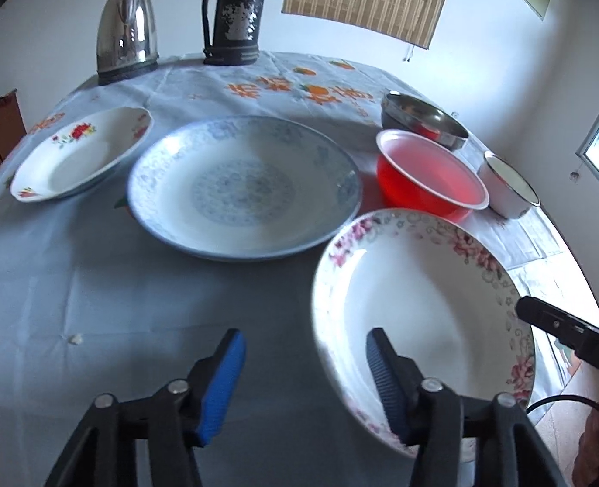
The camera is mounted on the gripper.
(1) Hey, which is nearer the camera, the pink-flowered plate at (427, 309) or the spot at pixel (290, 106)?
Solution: pink-flowered plate at (427, 309)
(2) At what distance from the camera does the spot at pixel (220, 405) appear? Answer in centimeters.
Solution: 7.6
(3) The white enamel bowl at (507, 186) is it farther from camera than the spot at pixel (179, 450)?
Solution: Yes
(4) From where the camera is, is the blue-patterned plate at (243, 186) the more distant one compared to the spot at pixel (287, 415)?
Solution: Yes
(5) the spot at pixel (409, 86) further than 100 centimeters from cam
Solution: No
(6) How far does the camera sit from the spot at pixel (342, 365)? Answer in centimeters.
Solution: 12.2
